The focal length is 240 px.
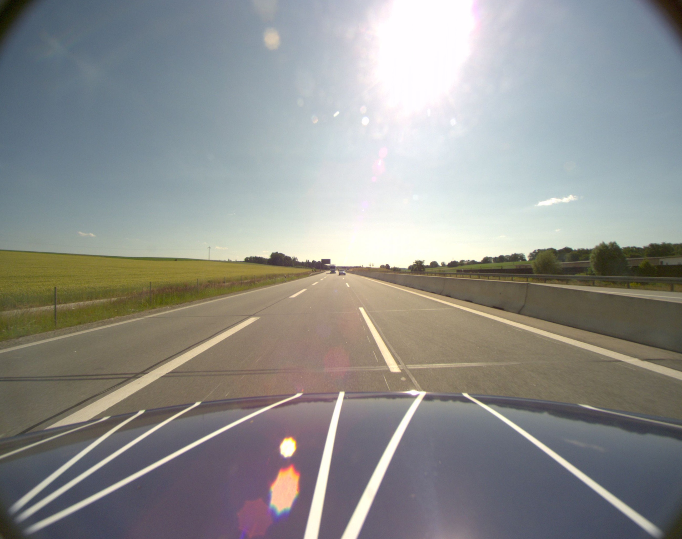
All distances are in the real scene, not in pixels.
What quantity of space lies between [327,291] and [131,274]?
1877 inches

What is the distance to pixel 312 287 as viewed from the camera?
2329 centimetres

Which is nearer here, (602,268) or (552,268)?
(602,268)

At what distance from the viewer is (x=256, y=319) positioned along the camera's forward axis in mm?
8362

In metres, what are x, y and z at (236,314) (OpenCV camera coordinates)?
(-4.18, 1.69, 9.50)

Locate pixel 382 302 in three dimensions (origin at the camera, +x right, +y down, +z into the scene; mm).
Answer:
(1952, 1465, 11755)

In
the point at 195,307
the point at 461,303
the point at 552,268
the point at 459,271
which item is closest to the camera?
the point at 461,303

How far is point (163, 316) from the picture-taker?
9547 mm

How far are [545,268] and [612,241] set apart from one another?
53.1 feet

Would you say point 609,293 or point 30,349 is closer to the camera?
point 30,349

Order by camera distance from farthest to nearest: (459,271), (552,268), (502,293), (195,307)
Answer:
1. (552,268)
2. (459,271)
3. (195,307)
4. (502,293)

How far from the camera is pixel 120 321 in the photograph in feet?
30.2

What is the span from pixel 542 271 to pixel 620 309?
293ft

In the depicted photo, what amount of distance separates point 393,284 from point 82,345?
2149cm

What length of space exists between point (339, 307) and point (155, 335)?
6.26 meters

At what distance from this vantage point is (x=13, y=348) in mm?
5928

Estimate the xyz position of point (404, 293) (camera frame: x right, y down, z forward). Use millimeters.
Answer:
(3941, 1342, 15253)

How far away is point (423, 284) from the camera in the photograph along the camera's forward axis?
16.8 m

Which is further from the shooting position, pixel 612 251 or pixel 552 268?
pixel 552 268

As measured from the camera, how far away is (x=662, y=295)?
12.5 metres

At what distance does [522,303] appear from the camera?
768 centimetres

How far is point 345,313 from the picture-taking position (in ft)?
29.3

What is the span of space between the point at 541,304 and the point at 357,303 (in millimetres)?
6682
